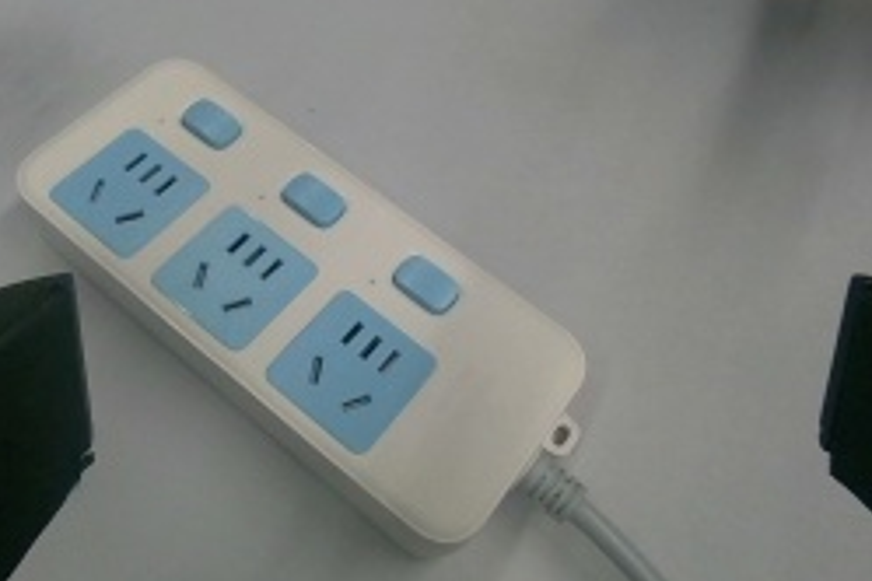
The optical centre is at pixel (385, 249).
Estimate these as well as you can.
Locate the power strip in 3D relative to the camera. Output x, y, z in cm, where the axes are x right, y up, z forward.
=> (-0.1, -2.8, 20.3)
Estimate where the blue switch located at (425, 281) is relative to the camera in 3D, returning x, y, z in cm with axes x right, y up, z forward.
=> (1.1, -0.9, 21.3)
